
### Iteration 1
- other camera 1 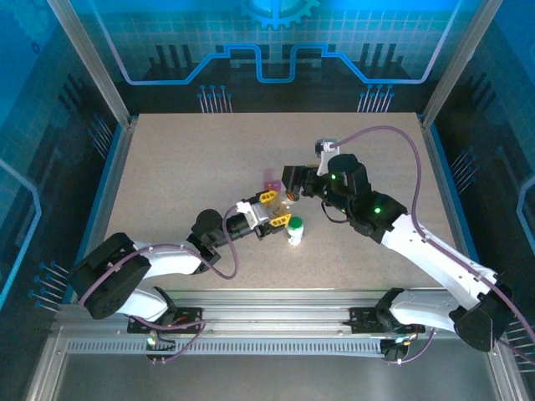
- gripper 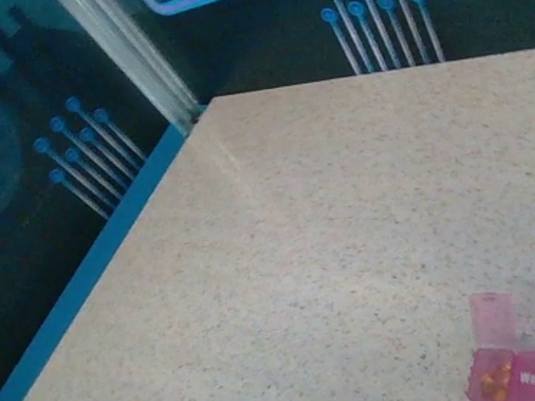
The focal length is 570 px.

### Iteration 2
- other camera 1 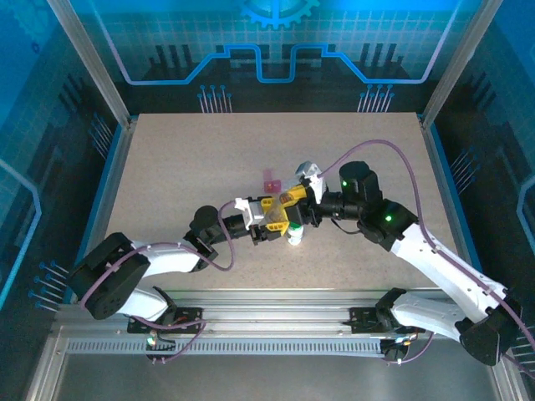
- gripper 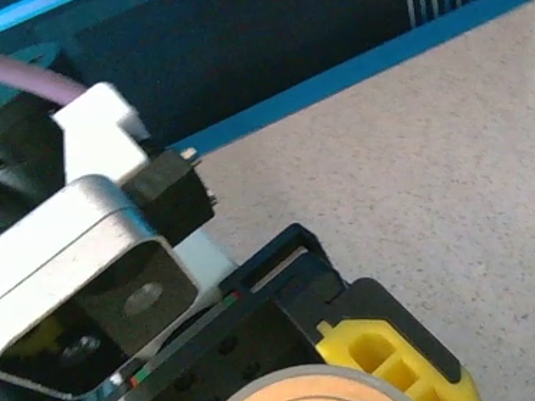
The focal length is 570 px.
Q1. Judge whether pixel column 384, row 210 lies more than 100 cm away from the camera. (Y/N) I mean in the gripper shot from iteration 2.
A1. N

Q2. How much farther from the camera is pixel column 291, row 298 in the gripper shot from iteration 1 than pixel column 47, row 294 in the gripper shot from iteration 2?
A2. 41.4 cm

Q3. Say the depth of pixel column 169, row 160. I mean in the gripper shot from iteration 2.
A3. ~13.5 cm

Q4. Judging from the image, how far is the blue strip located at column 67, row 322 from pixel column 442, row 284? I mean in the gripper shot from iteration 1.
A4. ~49.0 cm

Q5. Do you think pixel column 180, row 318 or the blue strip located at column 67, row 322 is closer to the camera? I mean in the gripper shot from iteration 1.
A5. Pixel column 180, row 318

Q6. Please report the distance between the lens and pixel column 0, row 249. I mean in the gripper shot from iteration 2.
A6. ~11.9 cm

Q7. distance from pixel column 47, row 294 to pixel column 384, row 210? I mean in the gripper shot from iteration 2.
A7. ~45.3 cm

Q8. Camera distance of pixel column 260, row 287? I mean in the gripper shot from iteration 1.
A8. ~55.7 cm

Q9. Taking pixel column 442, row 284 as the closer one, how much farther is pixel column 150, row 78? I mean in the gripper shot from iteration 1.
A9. ~42.5 cm

